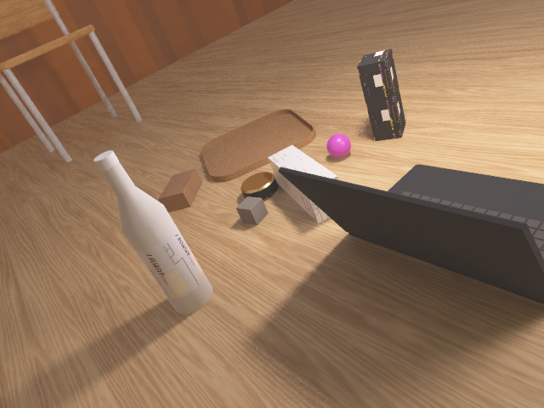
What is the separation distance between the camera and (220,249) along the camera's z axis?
83.0cm

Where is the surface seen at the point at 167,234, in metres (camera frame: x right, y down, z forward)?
(-0.164, 0.048, 0.634)

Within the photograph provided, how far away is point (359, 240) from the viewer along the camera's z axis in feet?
2.314

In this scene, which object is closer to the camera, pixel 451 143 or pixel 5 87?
pixel 451 143

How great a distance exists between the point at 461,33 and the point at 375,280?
3.776 ft

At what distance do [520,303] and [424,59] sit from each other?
1.010 meters

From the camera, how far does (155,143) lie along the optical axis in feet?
5.223

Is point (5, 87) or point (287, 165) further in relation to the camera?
point (5, 87)

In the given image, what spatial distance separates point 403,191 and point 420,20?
1.255m

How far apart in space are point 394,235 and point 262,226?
33.1cm

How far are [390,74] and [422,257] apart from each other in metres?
0.457

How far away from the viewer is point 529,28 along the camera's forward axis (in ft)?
4.003

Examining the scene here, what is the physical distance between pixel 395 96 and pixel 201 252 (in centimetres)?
55.1

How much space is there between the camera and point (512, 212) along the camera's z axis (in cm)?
62.0

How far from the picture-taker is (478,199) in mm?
670

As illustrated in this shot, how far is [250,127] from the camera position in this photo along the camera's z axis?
1.350 meters

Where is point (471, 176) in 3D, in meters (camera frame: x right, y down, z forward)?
(0.353, -0.049, 0.725)

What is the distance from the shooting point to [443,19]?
1.596m

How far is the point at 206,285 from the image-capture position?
713 millimetres

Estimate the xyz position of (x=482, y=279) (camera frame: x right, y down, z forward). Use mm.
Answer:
(278, 100, 542)
